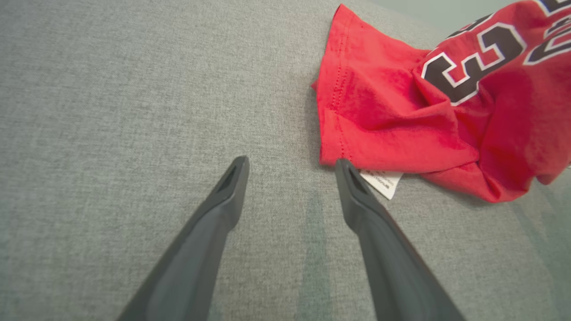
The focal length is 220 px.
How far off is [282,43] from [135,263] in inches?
6.46

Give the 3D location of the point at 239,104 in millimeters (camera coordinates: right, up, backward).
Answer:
(-27, 30, -127)

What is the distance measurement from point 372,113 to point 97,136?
0.470ft

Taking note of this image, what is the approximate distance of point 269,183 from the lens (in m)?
0.111

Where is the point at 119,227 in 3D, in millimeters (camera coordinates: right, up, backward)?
(-66, -29, -84)

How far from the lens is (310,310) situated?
93 millimetres

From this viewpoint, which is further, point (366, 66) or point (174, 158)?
point (366, 66)

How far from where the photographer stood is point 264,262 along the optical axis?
0.313ft

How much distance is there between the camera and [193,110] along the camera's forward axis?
0.381ft

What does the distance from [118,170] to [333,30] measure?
0.613 ft

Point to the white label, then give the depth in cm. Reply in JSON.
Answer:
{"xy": [381, 183], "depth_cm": 13.2}

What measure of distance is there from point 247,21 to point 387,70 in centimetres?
11.5

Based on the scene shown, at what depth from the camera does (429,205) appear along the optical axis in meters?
0.136

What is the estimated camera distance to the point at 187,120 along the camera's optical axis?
0.112 m

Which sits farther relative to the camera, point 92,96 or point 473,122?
point 473,122

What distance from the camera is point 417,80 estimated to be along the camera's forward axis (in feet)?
0.497

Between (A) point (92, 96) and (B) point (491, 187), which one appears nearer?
(A) point (92, 96)

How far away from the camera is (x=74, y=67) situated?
0.350 ft
